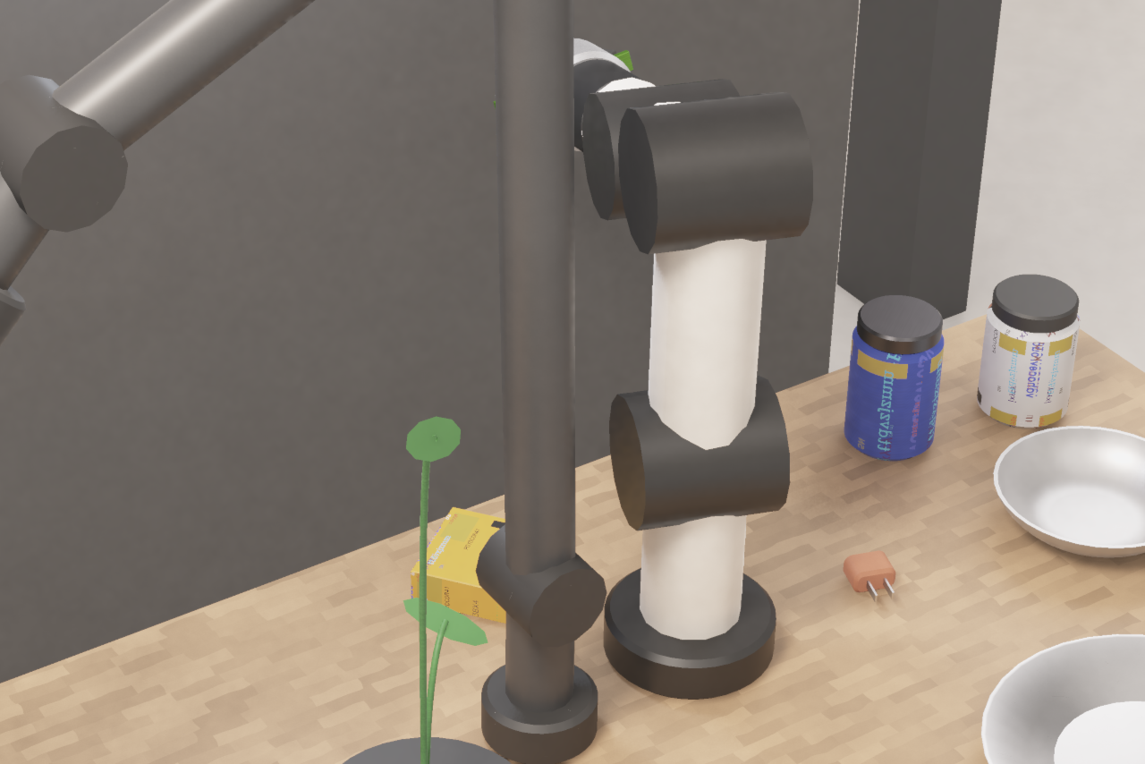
the bowl at column 1077, row 488 depth estimate = 2.0 metres
camera range to the spot at pixel column 534, row 164 = 1.5 metres
measured depth of the jar at column 894, row 377 = 2.0 metres
estimated depth of the charger at column 869, row 573 = 1.9 metres
distance from camera to the spot at pixel column 730, row 353 = 1.7 metres
3D distance between the spot at pixel column 730, row 353 and the charger at column 869, row 573 = 0.3 metres
